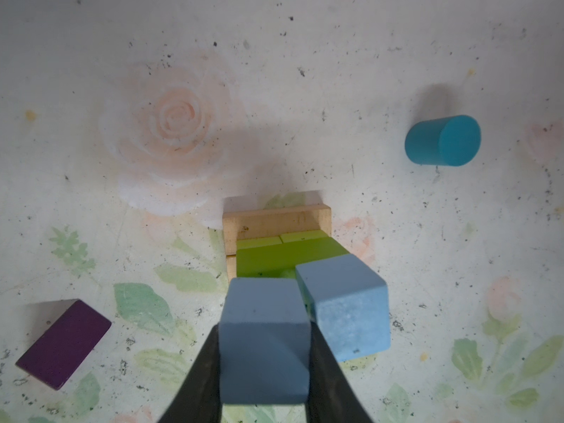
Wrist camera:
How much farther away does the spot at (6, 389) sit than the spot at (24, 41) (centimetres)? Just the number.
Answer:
3.9
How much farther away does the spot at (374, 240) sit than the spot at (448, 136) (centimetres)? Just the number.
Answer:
4.1
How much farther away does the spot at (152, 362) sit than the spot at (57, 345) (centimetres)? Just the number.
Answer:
3.5
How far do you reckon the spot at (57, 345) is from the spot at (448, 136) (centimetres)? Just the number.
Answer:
27.8
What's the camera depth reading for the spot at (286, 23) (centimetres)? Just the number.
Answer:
15.0
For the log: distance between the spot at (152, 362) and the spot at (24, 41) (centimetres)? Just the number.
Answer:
21.6
